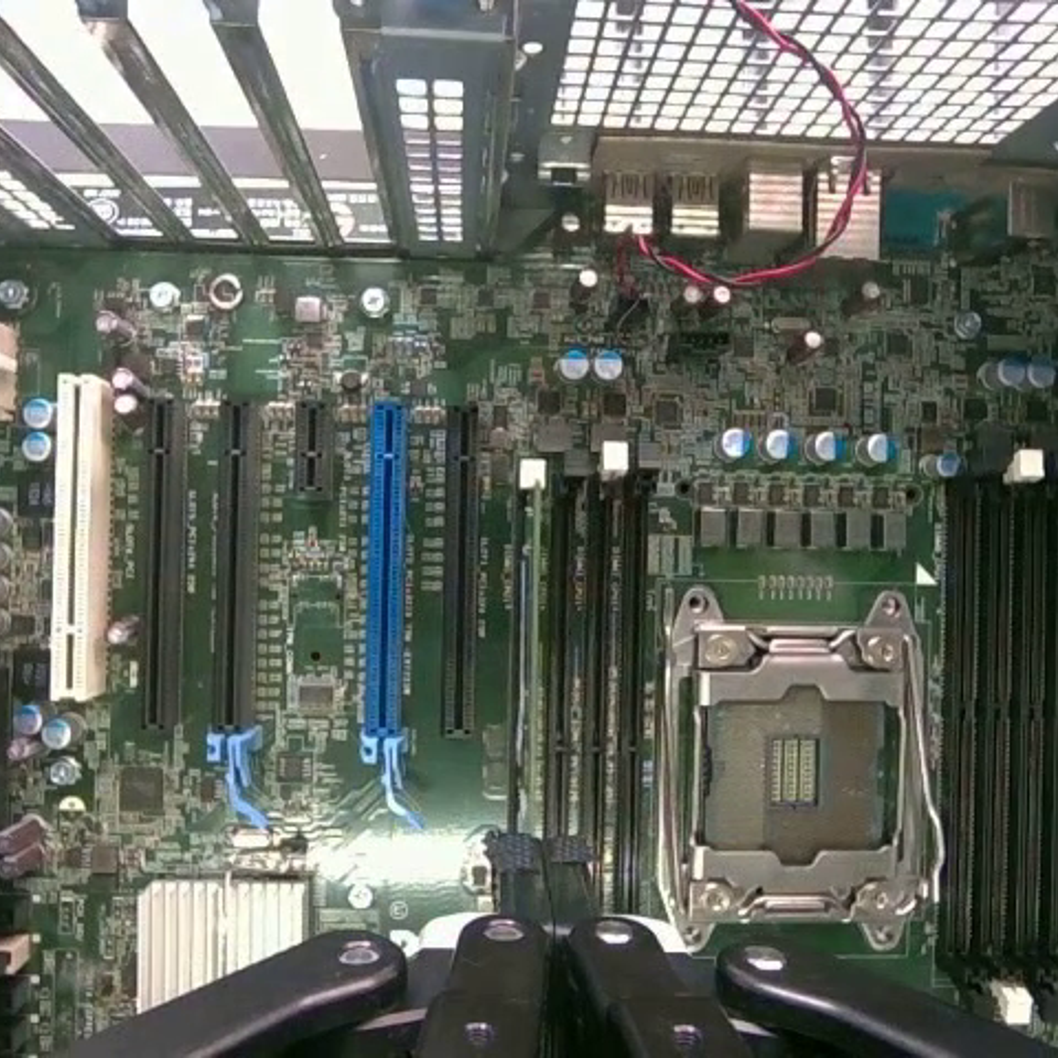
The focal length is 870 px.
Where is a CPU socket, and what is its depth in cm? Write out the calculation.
Position in the image: (799, 816)
Edges: (797, 920), (804, 627)
Size in pixels = √((804 − 797)² + (920 − 627)²) = 293 px
Real size ≈ 8.3 cm
Depth = focal length × real size / size in pixels = 870 × 8.3 / 293 = 24.6 cm
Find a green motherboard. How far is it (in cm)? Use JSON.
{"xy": [538, 594], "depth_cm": 24.5}
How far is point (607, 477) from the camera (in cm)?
23.3
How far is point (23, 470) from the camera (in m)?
0.24
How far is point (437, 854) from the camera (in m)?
0.24
